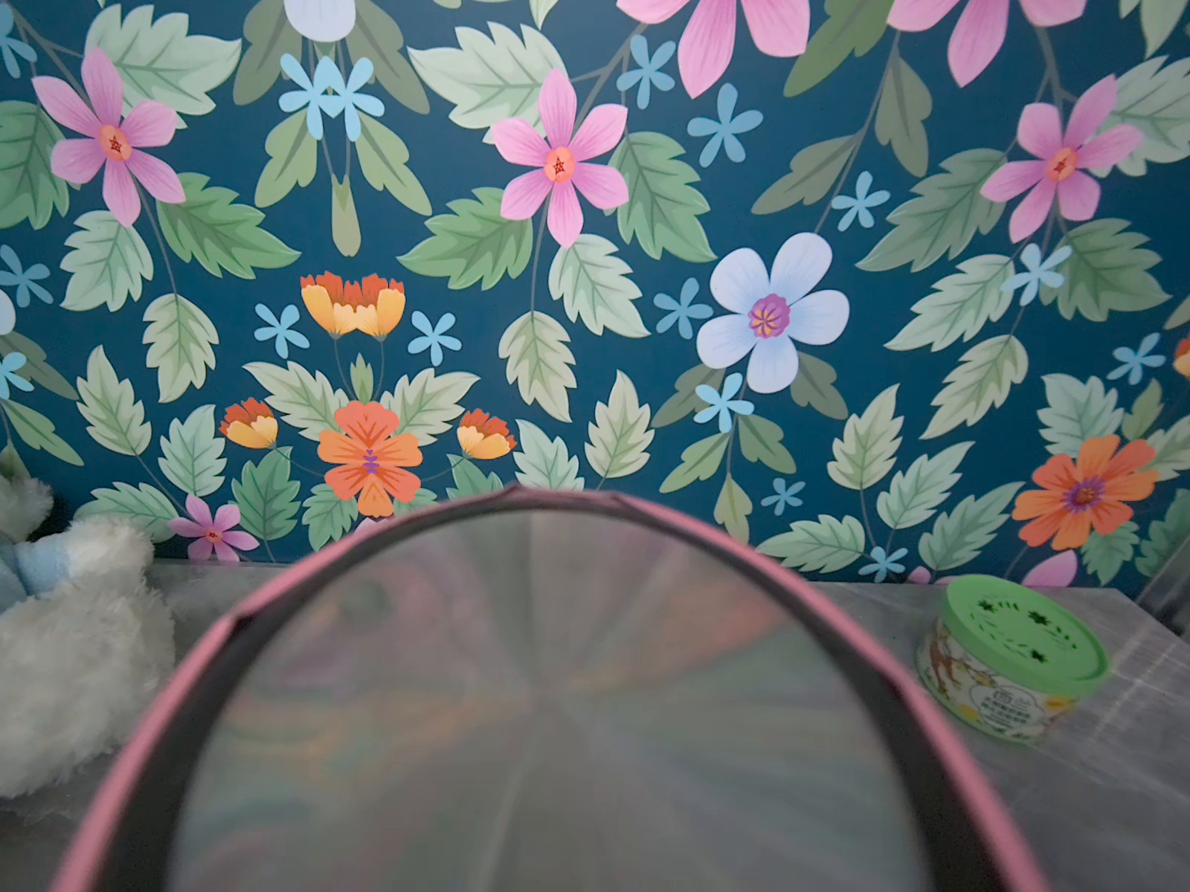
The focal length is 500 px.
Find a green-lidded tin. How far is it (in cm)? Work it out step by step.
Pixel: (1012, 661)
Opposite edges: (978, 728), (1044, 597)
Size in the image = sqrt((1044 - 978)**2 + (728 - 597)**2) = 147 px
Physical size ~ 7.9 cm
Depth = focal length * physical size / size in the image = 500 * 7.9 / 147 = 26.9 cm
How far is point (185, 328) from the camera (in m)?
0.304
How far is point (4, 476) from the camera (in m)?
0.349
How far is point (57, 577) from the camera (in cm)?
27.0
